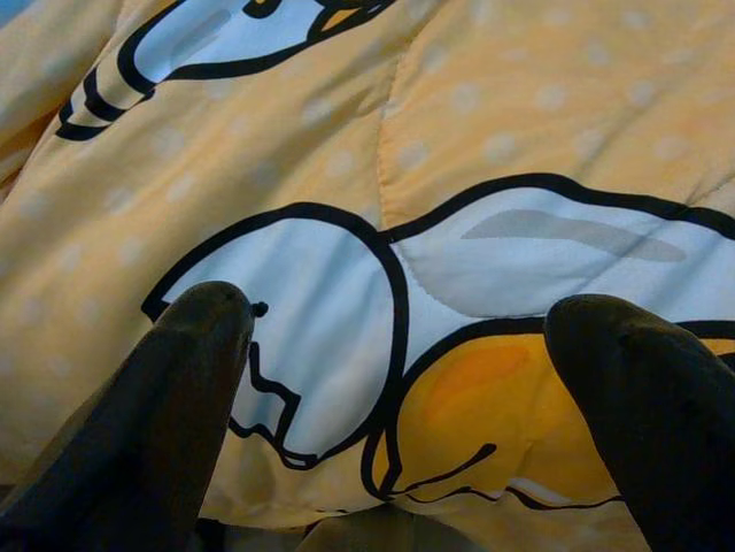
If I'm looking through this camera, how far away is point x=427, y=390 in centimetres?
=> 16.7 cm from the camera.
how far away is point x=597, y=89 from the camera in this shot
Measure in centimetres.
=> Roughly 16.3 cm from the viewpoint.
Which of these two is further from the camera: point x=210, y=292, point x=495, y=480?
=> Farther: point x=495, y=480
From where the camera is, is point x=618, y=365 the more distant one compared to point x=79, y=200?
=> No
please estimate depth for point x=171, y=184
Measure in centimetres.
=> Approximately 17.4 cm.
What is the distance between point x=427, y=390 and point x=171, y=184, measured point to point in centimetres?
=> Looks like 12.1 cm.
